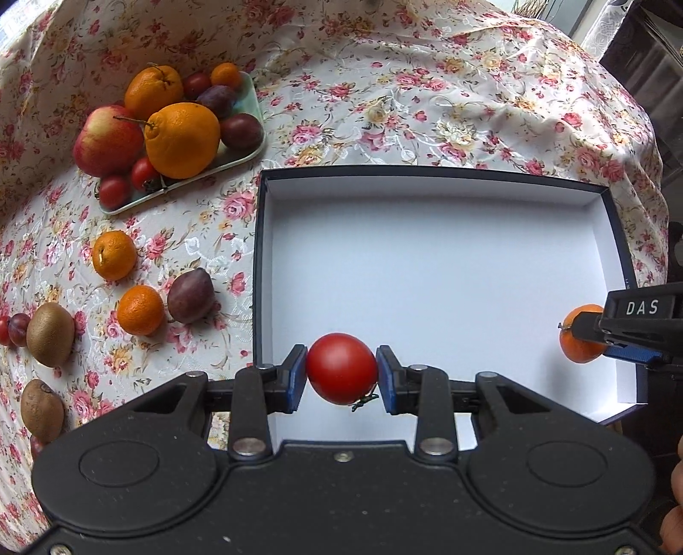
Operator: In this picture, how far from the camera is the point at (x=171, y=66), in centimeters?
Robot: That's 25.9 cm.
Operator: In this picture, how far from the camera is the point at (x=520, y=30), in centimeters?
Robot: That's 30.7 cm.
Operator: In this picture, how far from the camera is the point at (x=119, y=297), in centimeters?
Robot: That's 22.7 cm.
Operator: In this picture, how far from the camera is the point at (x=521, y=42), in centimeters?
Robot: That's 30.3 cm.
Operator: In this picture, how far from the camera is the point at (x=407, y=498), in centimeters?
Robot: That's 4.6 cm.
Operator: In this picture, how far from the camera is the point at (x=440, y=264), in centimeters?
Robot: That's 24.0 cm.
